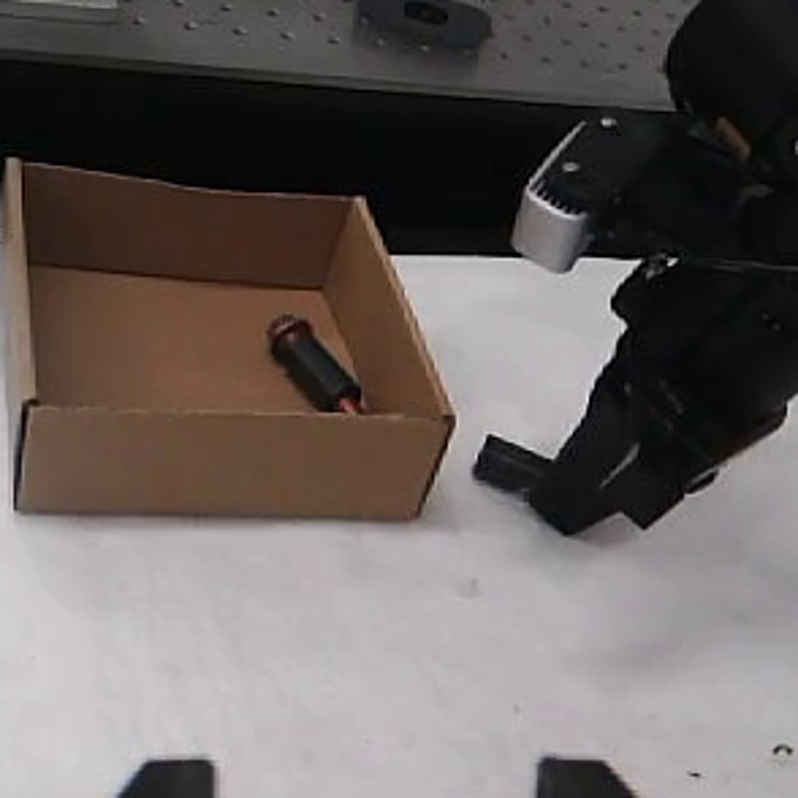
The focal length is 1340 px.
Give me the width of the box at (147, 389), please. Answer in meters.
0.154 m
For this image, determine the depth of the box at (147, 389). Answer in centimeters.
52.3 cm
